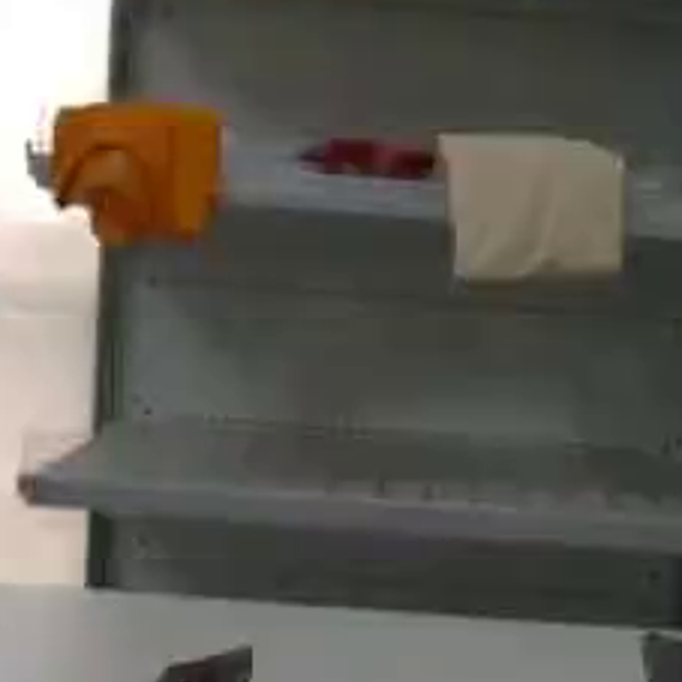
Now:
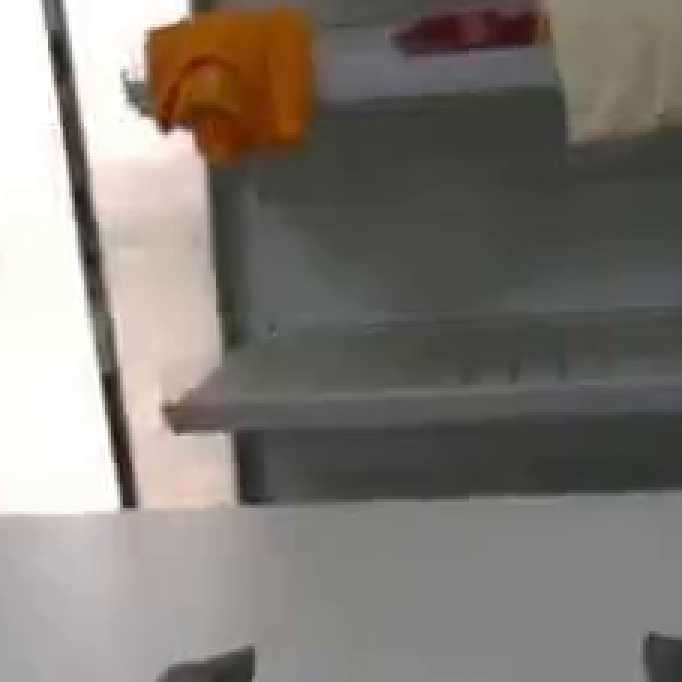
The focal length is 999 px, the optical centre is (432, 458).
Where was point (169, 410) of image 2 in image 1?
[27, 479]
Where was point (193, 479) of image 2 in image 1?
[42, 553]
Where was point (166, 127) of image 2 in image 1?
[63, 202]
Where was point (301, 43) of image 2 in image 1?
[211, 145]
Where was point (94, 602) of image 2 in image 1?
out of view
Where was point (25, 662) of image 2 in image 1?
out of view
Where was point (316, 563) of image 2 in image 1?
[146, 653]
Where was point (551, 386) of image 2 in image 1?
[412, 503]
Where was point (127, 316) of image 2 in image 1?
out of view
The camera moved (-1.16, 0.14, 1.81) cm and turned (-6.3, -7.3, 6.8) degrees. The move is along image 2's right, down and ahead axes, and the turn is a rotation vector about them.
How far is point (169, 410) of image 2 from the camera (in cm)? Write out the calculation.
In image 1: (27, 479)
Lens distortion: small
Corrected for the turn = (27, 479) rotated by (6.3, 7.3, -6.8) degrees = (167, 409)
Parallax in x = 167 - 169 = -2 px, too small to triangulate
Depth ≈ 118.1 cm
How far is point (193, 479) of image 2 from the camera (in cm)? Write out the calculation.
In image 1: (42, 553)
Lens distortion: small
Corrected for the turn = (42, 553) rotated by (6.3, 7.3, -6.8) degrees = (191, 477)
Parallax in x = 191 - 193 = -2 px, too small to triangulate
Depth ≈ 172.3 cm
